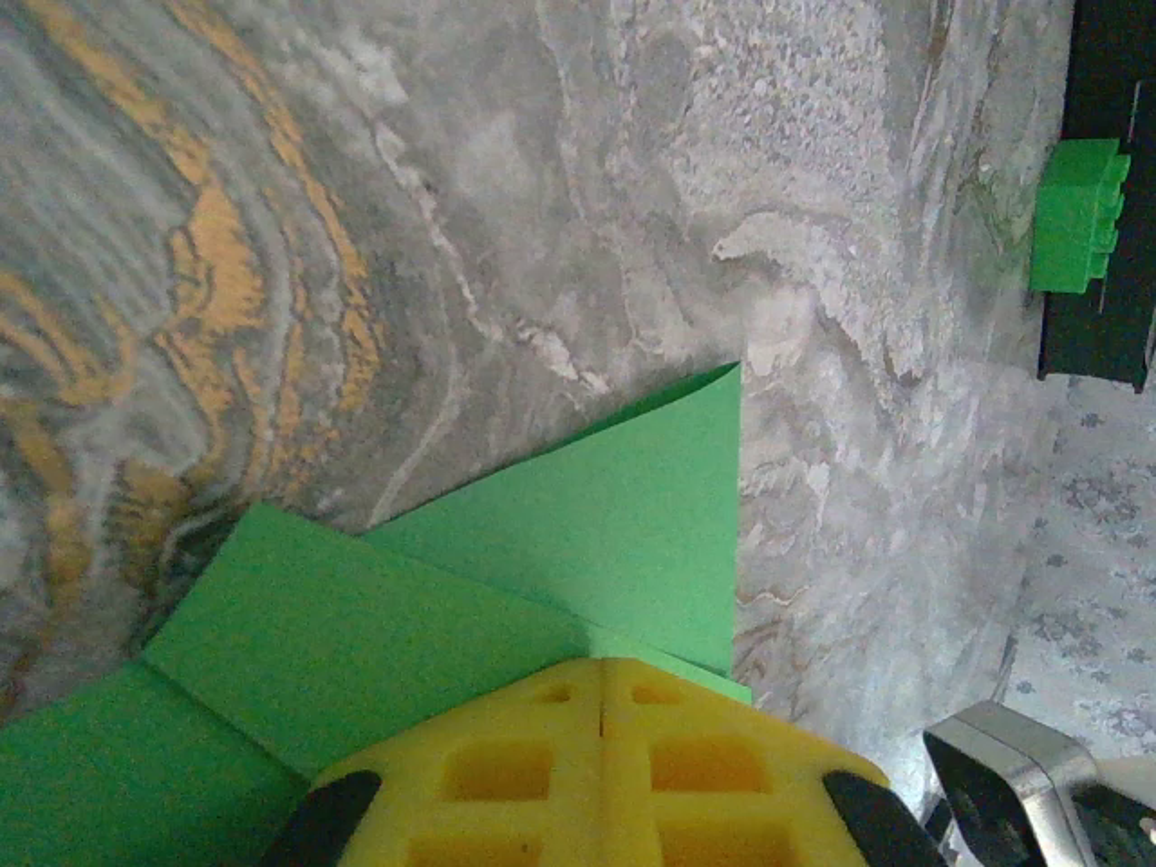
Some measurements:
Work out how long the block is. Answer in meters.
about 0.056 metres
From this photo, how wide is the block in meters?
about 0.028 metres
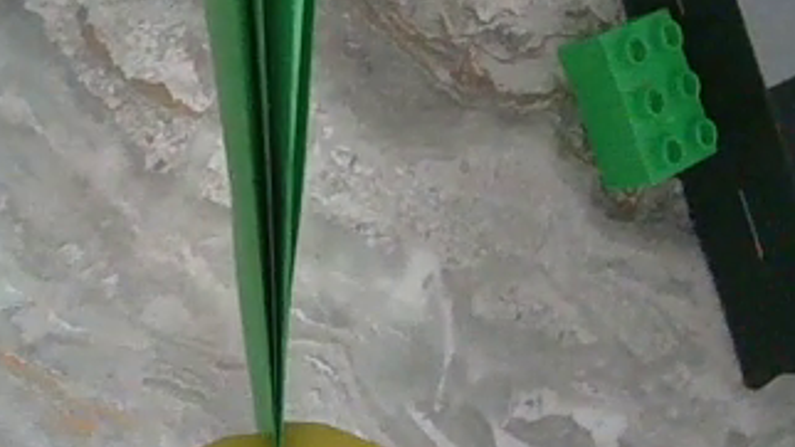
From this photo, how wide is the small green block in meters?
about 0.037 metres
